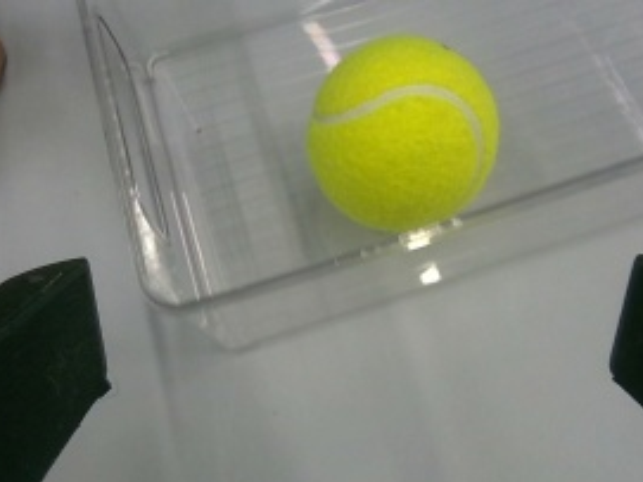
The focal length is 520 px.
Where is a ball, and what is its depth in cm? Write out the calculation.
Pixel: (402, 131)
Endpoints: (333, 203), (471, 65)
Span in pixels = sqrt((471 - 333)**2 + (203 - 65)**2) = 195 px
True span ~ 6.5 cm
Distance = focal length * true span / span in pixels = 520 * 6.5 / 195 = 17.3 cm
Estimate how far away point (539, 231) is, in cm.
21.9
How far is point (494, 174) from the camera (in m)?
0.23
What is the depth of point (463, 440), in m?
0.20
